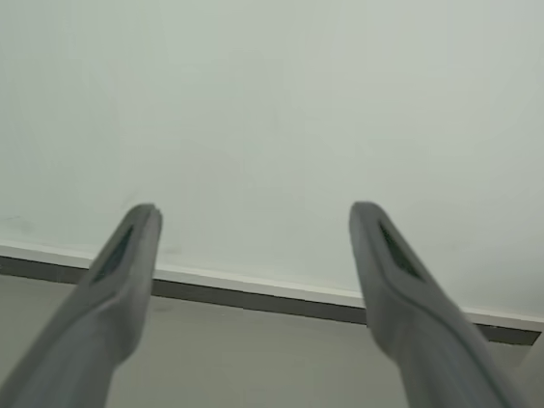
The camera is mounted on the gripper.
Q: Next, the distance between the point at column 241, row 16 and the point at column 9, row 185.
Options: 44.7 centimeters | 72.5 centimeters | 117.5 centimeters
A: 44.7 centimeters
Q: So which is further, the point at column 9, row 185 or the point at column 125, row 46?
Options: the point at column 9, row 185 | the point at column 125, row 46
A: the point at column 9, row 185
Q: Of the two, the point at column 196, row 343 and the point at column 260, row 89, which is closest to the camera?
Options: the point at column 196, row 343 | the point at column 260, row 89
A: the point at column 260, row 89
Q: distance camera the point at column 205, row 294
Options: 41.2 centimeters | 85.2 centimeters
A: 85.2 centimeters
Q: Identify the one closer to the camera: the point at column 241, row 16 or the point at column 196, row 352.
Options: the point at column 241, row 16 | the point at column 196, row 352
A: the point at column 241, row 16
